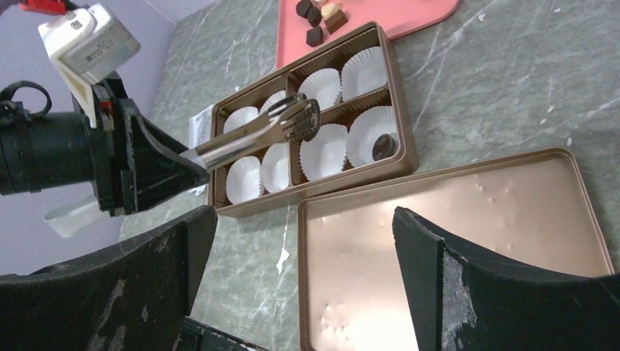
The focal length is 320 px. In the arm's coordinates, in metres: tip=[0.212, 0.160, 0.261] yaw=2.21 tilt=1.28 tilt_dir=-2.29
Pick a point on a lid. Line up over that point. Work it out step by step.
Lid: pixel (482, 208)
Spot straight below the gripper: (443, 254)
Error right in the picture ~ 0.046 m
Error up in the picture ~ 0.045 m
Picture right, in the arm's axes = (cos(yaw), sin(yaw)) = (cos(2.21), sin(2.21)) = (-0.597, 0.803)
Picture up, in the arm's axes = (-sin(yaw), cos(yaw)) = (-0.803, -0.597)
Move = error right * picture right + error up * picture up = 0.046 * (-0.597, 0.803) + 0.045 * (-0.803, -0.597) = (-0.064, 0.010) m
Goal = tip + move = (0.212, 0.160) + (-0.064, 0.010) = (0.148, 0.170) m
Length of the move = sqrt((-0.064)**2 + 0.010**2) = 0.065 m
Lined up before moving (within 0.02 m)? 0.065 >= 0.02, so no
